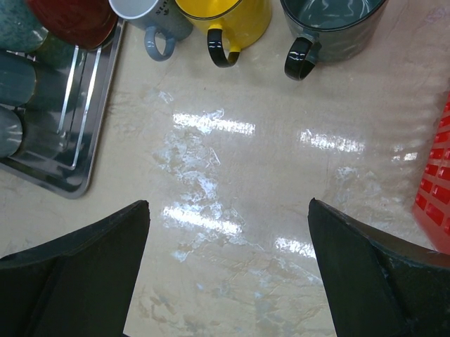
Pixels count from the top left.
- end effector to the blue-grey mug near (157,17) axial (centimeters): 22.3
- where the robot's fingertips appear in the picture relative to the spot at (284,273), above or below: above
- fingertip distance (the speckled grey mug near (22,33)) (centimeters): 44.7
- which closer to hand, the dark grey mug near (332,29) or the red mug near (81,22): dark grey mug
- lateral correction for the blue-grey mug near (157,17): left
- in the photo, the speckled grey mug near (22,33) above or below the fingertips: above
